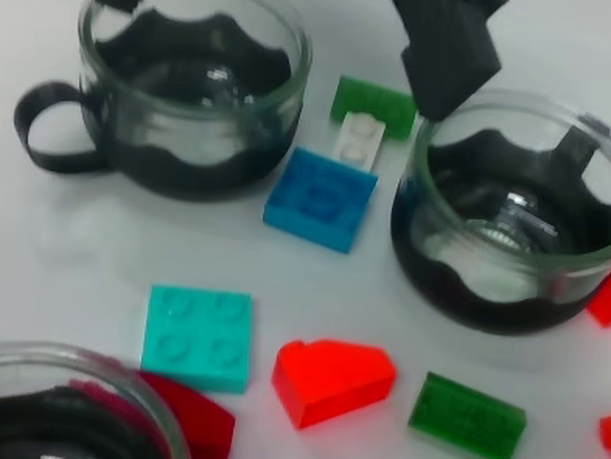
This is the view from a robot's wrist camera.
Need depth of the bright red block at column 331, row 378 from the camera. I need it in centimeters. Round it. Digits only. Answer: 27
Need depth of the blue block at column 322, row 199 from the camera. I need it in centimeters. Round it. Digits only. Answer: 32
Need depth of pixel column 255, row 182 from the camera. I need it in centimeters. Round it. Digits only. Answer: 33
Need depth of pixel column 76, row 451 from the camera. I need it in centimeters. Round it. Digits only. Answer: 24
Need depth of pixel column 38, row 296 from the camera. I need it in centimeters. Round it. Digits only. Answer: 29
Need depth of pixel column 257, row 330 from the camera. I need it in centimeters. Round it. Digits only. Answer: 30
